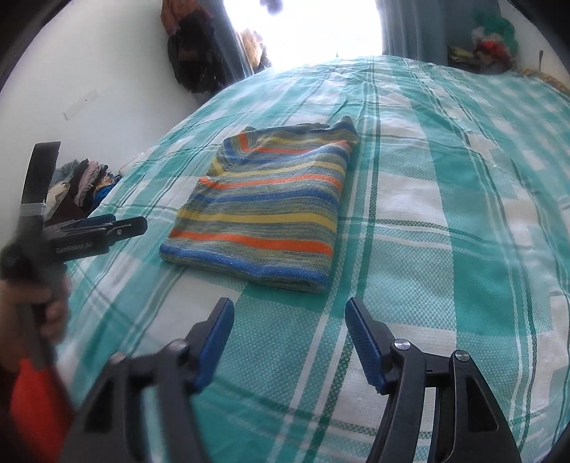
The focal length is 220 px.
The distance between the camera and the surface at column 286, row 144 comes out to 30.5 centimeters.
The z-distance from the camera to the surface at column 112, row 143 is 122.6 centimeters.
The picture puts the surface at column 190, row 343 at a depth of 7.5 centimeters.
